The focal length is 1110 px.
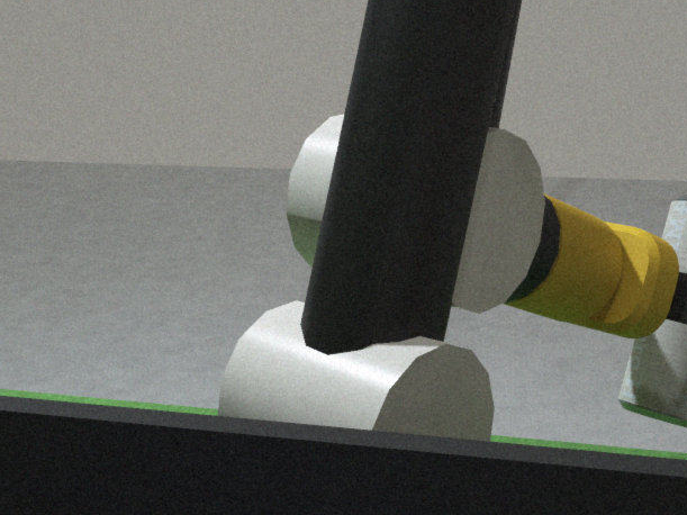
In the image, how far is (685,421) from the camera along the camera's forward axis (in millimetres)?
640

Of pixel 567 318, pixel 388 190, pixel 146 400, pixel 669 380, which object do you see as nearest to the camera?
pixel 388 190

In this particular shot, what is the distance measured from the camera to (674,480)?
33.9 centimetres

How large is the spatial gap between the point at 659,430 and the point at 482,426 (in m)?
1.976

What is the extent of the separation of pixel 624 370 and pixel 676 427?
32.2cm

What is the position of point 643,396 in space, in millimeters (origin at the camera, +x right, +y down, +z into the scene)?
(175, 81, 647)

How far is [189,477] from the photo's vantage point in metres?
0.392

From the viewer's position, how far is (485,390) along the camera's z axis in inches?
17.79

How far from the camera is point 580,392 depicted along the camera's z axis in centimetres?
251.3

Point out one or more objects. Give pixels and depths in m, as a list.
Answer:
- can (679, 351): 0.641 m

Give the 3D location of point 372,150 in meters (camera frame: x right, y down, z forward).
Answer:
(0.011, -0.042, 0.432)

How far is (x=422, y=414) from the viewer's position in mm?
424

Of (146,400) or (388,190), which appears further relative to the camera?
(146,400)

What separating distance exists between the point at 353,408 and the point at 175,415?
65 mm

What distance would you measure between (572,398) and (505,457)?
2.194 meters

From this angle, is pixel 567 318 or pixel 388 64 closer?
pixel 388 64

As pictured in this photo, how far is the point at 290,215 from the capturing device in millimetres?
492

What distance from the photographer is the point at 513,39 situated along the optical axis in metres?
0.467
